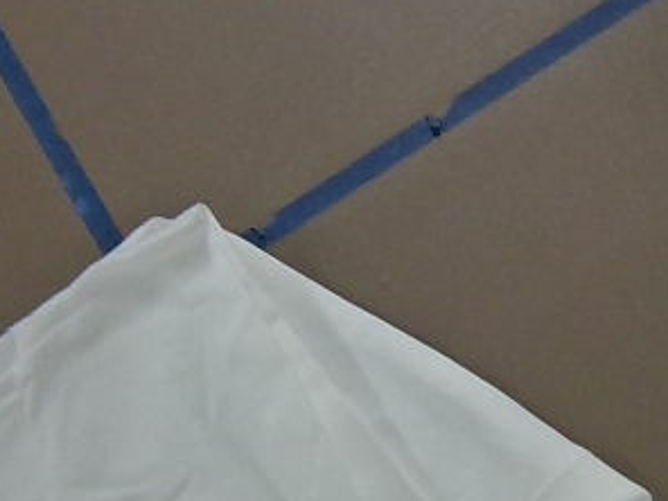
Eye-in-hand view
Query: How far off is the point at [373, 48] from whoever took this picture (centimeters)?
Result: 40.4 centimeters
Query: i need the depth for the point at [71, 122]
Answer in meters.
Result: 0.426 meters
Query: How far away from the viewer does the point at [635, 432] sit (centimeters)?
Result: 33.7 centimeters
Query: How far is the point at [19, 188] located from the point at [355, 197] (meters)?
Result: 0.132 meters
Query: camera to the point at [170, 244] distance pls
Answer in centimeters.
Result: 39.8 centimeters
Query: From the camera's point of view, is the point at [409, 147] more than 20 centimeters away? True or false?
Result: true
